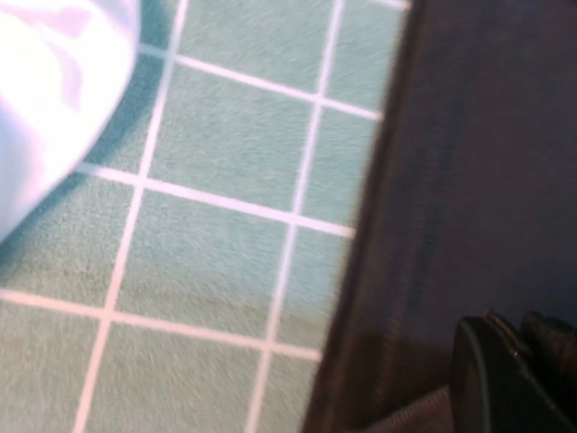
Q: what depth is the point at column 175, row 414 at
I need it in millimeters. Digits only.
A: 168
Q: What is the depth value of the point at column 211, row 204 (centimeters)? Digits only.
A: 17.8
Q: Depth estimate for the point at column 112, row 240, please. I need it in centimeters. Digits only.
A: 17.1
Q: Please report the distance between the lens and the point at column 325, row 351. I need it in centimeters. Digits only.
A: 17.8
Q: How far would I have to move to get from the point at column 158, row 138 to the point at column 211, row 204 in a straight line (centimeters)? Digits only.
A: 2.7
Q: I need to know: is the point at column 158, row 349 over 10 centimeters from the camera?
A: yes
